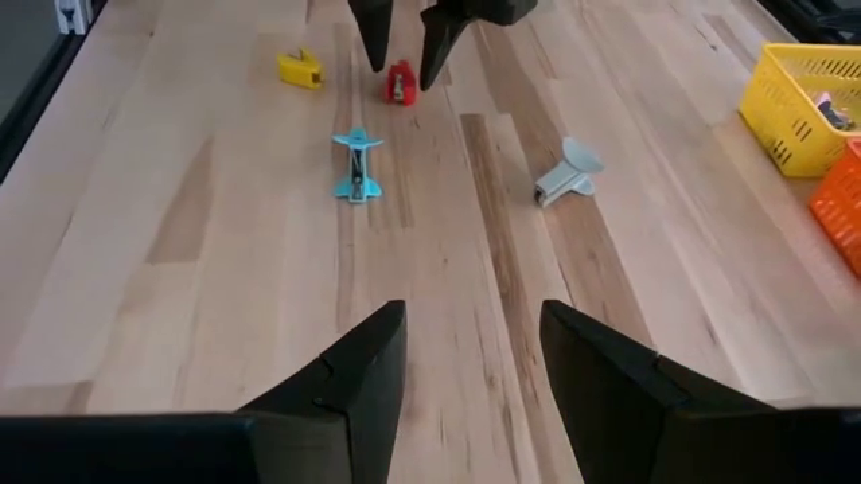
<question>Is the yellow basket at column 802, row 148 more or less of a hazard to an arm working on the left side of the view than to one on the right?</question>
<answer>less</answer>
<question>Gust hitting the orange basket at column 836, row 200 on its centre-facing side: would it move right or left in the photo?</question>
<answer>right</answer>
